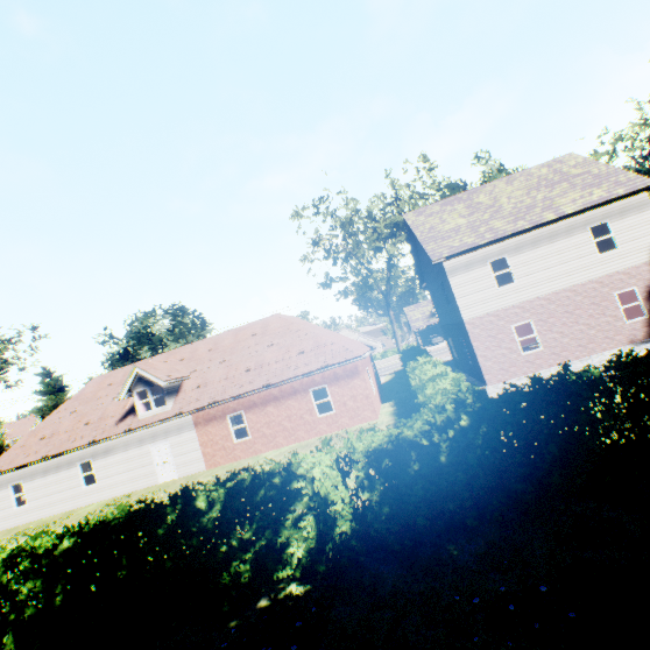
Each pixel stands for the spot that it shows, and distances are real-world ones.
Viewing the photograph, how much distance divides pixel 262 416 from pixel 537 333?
1508 centimetres

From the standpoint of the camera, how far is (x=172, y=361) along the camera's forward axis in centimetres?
2539

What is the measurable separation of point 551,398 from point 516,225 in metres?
15.0

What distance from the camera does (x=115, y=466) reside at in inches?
890

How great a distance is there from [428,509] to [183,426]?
1806 centimetres

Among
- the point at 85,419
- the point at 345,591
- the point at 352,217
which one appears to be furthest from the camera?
the point at 352,217

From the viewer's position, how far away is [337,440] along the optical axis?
1805 centimetres

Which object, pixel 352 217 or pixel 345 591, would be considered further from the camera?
pixel 352 217

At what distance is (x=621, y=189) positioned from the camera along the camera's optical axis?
59.1 feet

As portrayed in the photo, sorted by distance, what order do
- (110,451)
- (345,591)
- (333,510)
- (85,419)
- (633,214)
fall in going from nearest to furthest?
(345,591) → (333,510) → (633,214) → (110,451) → (85,419)

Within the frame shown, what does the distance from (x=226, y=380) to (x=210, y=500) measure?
15278 mm

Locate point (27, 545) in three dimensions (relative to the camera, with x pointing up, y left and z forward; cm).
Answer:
(-444, 600, 781)

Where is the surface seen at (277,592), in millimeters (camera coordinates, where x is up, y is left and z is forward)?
(-5149, 907, 7392)

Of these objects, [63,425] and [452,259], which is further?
[63,425]

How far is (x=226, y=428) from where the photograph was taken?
21388 millimetres

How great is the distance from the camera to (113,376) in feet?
91.3

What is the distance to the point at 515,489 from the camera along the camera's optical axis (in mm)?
6874

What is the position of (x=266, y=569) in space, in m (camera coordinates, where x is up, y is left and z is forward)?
(-4.62, 1.11, 7.26)

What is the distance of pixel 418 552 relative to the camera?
23.4 feet

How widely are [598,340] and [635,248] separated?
15.9ft

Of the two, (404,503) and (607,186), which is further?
(607,186)

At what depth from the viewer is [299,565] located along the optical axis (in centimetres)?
742

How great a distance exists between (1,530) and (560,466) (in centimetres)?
3135
